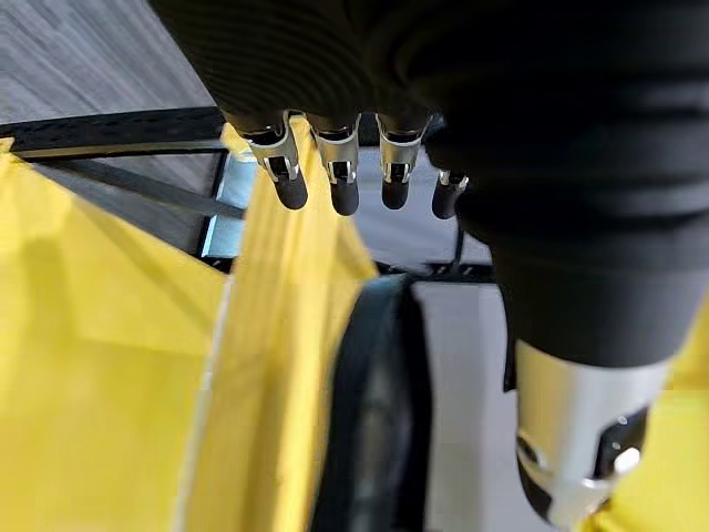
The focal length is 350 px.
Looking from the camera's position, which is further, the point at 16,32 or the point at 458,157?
the point at 16,32

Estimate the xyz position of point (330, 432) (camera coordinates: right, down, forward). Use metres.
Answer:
(-0.014, 0.066, 0.155)

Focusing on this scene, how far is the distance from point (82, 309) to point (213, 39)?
19.90 inches

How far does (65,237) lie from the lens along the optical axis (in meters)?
0.426

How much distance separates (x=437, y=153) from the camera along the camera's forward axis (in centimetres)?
6.2

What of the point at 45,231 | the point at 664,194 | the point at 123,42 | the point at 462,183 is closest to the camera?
the point at 664,194

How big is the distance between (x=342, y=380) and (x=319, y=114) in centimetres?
11.0

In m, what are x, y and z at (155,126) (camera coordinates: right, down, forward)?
(-0.212, -0.163, 0.357)

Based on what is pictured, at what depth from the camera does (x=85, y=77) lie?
64.4 cm

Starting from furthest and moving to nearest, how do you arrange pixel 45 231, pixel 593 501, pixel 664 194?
1. pixel 45 231
2. pixel 593 501
3. pixel 664 194

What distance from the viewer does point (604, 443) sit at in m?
0.067

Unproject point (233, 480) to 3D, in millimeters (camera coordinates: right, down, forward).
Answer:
(-70, 106, 190)

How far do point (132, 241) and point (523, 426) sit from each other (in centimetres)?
59.9

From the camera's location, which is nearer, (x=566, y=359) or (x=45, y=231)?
(x=566, y=359)

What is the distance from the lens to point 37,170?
0.398 metres

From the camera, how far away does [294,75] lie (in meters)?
0.077

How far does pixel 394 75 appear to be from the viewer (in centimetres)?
6.0

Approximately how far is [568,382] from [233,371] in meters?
0.186

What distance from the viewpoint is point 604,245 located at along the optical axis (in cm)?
4.9

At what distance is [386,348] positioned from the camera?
17.4cm

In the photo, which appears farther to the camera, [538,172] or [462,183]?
[462,183]

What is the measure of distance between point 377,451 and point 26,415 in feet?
1.417

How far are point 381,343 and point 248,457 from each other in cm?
10.5
